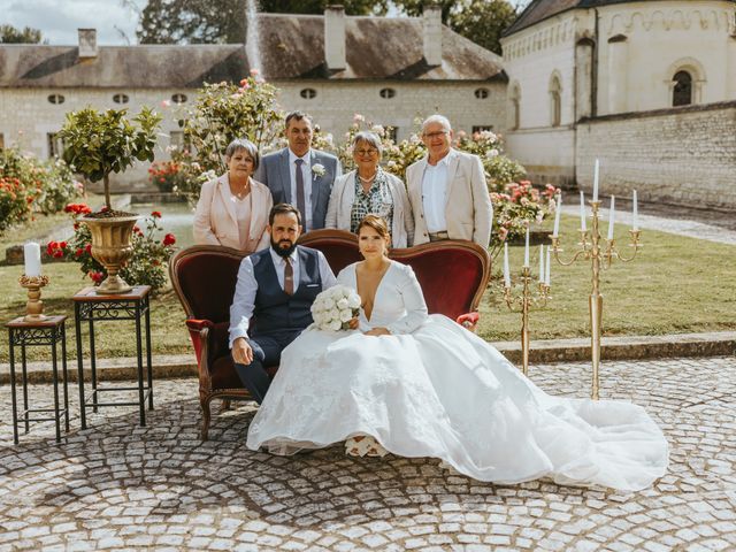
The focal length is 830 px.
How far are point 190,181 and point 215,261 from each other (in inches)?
193

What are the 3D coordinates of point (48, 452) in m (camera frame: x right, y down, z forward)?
(-1.92, 1.06, 5.00)

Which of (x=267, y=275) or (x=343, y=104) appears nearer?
(x=267, y=275)

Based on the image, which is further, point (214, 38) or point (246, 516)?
point (214, 38)

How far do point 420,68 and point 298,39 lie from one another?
5.27 m

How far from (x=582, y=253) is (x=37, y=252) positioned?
11.2 ft

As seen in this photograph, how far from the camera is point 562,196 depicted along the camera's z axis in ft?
89.7

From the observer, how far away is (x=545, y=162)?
107 ft

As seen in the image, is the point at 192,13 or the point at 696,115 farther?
the point at 192,13

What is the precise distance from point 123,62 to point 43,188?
54.9 ft

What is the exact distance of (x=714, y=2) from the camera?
92.6 ft

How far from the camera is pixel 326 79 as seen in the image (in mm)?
33969

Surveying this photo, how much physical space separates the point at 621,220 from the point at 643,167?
284 inches

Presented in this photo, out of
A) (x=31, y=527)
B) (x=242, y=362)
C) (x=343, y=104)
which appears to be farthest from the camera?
(x=343, y=104)

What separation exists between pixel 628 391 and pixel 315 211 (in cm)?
274

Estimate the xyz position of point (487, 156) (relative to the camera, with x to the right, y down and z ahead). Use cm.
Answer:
(171, -171, 1200)

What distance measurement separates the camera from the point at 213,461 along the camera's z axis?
15.8ft

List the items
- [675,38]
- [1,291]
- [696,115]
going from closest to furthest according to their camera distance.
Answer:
1. [1,291]
2. [696,115]
3. [675,38]

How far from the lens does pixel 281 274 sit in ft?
18.3

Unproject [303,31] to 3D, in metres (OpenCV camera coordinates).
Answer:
(-2.76, -10.37, 35.34)

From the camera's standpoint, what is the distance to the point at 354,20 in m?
36.3

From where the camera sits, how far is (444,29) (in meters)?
37.2

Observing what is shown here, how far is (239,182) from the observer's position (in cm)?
613
